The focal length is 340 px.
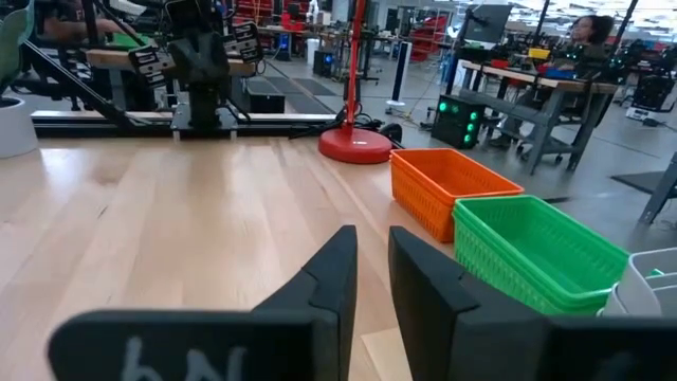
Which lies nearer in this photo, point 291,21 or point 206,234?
point 206,234

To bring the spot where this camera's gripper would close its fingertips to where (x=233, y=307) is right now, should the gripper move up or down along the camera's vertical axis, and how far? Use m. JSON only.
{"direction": "down", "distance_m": 0.080}

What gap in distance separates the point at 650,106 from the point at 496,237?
15.970ft

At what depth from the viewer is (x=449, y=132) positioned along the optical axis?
3.09m

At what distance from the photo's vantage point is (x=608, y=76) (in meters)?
2.53

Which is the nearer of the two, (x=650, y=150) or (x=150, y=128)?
(x=150, y=128)

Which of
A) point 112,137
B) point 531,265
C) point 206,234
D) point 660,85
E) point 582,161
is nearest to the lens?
point 531,265

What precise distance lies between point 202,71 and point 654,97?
193.57 inches

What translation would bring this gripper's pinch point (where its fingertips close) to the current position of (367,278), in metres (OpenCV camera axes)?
(0.018, 0.069, 0.238)

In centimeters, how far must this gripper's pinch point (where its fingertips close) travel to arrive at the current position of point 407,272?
2.6

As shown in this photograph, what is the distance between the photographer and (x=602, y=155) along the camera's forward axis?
3.42 m

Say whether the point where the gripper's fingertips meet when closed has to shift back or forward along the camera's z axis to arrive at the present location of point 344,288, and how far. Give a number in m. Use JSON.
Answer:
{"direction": "back", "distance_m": 0.039}

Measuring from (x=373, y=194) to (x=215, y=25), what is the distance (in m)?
0.37

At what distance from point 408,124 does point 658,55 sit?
8.575ft

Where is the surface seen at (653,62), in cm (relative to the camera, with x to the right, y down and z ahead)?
(319.0, -131.1, 345.2)

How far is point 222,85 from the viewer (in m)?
0.62

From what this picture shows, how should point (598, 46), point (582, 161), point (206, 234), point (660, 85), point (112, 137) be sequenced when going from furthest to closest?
point (660, 85) > point (582, 161) > point (598, 46) > point (112, 137) > point (206, 234)

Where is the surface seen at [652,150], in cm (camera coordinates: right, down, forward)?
(316.7, -41.7, 343.3)

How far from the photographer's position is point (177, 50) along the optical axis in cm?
48.3

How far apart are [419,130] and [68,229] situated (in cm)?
323.7

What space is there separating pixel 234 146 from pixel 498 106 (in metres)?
2.72

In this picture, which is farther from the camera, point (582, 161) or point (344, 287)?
point (582, 161)

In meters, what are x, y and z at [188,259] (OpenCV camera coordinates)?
(-0.150, 0.068, 0.341)

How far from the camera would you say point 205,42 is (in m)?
0.49

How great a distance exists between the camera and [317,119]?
796mm

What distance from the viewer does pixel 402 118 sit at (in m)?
3.52

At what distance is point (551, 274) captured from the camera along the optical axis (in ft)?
1.16
